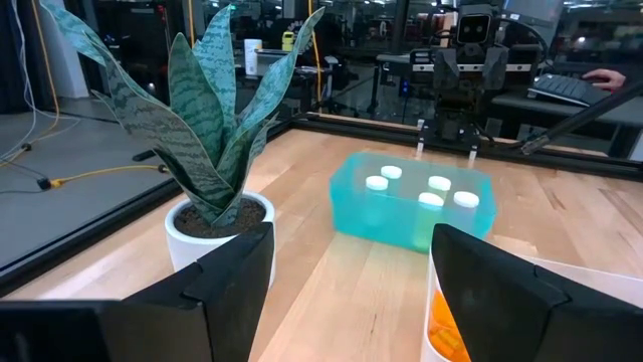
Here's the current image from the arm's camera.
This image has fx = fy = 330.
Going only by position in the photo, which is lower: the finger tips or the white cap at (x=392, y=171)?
In the photo, the finger tips appear lower than the white cap at (x=392, y=171).

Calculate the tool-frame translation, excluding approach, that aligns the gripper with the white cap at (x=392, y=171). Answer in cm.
The in-plane displacement from the gripper axis to the white cap at (x=392, y=171) amounts to 8.0 cm right and 7.8 cm down.

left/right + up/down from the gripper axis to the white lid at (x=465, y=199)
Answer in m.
Move the gripper 0.156 m right and 0.093 m down.

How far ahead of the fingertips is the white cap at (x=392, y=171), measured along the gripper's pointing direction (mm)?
I'd say 321 mm.

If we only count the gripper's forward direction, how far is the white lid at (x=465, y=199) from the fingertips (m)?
Something like 0.260 m.

